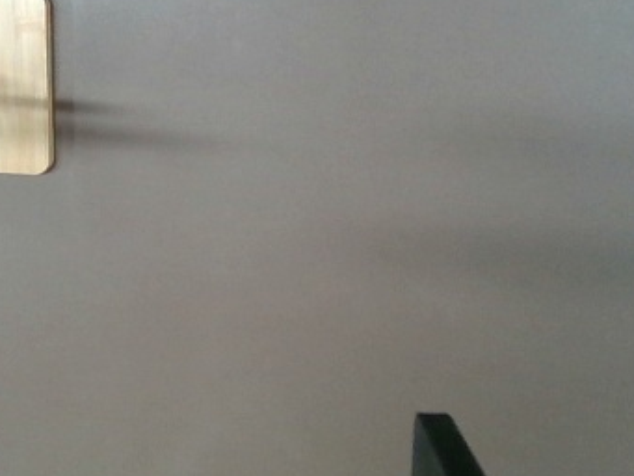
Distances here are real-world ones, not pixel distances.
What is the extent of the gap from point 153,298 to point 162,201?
9.4 cm

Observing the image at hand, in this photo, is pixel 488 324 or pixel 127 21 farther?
pixel 488 324

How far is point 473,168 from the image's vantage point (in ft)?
2.08

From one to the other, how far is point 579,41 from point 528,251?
0.18m

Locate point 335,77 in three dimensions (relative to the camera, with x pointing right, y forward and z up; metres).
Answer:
(0.015, 0.611, 0.138)

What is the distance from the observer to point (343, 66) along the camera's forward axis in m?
0.61

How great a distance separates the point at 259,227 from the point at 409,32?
21.3cm

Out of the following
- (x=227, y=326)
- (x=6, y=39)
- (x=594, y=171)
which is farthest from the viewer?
(x=227, y=326)

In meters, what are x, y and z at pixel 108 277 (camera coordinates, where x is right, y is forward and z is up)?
(-0.195, 0.661, -0.037)

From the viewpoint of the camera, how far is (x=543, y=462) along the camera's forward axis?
2.334ft

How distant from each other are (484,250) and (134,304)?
32.1 cm

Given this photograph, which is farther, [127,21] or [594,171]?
[594,171]

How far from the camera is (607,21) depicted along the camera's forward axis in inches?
23.57

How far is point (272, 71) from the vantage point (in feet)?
2.00

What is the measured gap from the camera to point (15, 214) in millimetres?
644

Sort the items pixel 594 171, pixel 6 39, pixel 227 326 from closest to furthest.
1. pixel 6 39
2. pixel 594 171
3. pixel 227 326

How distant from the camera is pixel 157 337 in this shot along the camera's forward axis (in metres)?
0.68

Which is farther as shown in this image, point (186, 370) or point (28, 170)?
point (186, 370)

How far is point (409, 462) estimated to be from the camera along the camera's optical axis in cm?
71.3

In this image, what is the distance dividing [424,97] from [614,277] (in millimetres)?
232

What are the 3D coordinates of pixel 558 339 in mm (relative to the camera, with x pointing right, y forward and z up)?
(214, 677, -89)

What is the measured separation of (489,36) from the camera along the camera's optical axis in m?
0.60

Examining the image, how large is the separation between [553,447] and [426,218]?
25.1 cm
